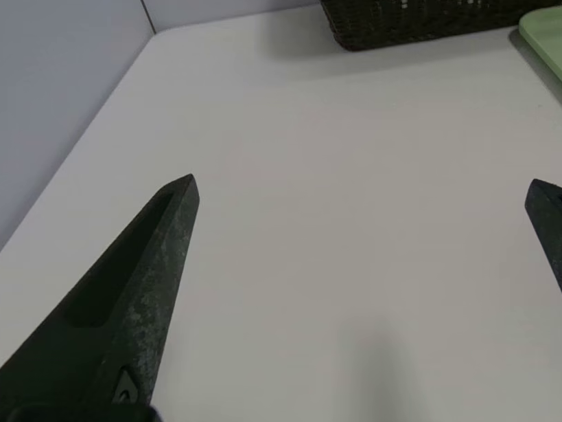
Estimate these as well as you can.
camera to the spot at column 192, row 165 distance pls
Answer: Roughly 14.5 inches.
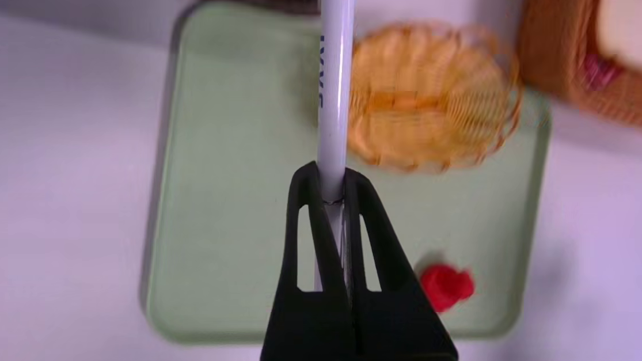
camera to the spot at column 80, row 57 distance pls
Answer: Roughly 10.2 inches.
